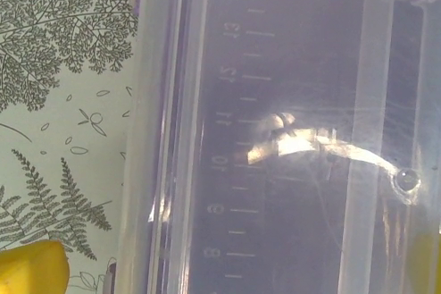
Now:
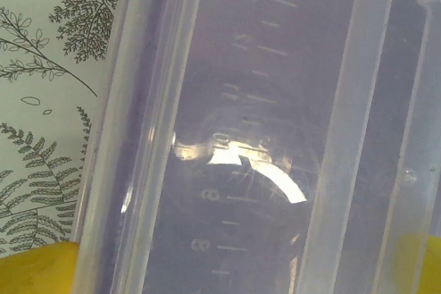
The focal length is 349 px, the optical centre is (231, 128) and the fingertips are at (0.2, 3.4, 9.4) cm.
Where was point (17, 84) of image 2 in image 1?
out of view
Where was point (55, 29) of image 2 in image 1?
out of view
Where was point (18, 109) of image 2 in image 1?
out of view
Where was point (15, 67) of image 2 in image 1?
out of view
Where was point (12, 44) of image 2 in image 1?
out of view
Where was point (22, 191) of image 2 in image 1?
out of view
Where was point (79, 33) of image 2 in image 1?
out of view
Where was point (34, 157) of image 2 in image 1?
out of view
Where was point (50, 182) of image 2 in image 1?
[9, 221]
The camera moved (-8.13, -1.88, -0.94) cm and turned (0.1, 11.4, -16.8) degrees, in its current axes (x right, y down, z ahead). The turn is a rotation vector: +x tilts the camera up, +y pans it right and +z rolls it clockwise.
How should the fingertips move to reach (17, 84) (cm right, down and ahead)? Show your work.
Same point in image 1: out of view, so can't triangulate
Depth ≈ 17.1 cm
Right of the camera = (x − centre x) × depth ÷ focal length = (17 − 231) × 17.1 ÷ 349 = -10.5 cm
Down from the camera = (y − centre y) × depth ÷ focal length = (84 − 128) × 17.1 ÷ 349 = -2.2 cm
Offset = (right, down, depth) − fingertips = (-10.5, -2.2, 17.1) − (0.2, 3.4, 9.4) = (-10.7, -5.6, 7.7) cm
Between the fingers? no
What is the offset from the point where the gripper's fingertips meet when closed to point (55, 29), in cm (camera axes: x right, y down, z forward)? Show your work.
Same point in image 1: out of view, so can't triangulate
Depth ≈ 17.4 cm
Right of the camera = (x − centre x) × depth ÷ focal length = (55 − 231) × 17.4 ÷ 349 = -8.8 cm
Down from the camera = (y − centre y) × depth ÷ focal length = (29 − 128) × 17.4 ÷ 349 = -4.9 cm
Offset = (right, down, depth) − fingertips = (-8.8, -4.9, 17.4) − (0.2, 3.4, 9.4) = (-9.0, -8.3, 8.0) cm
Between the fingers? no
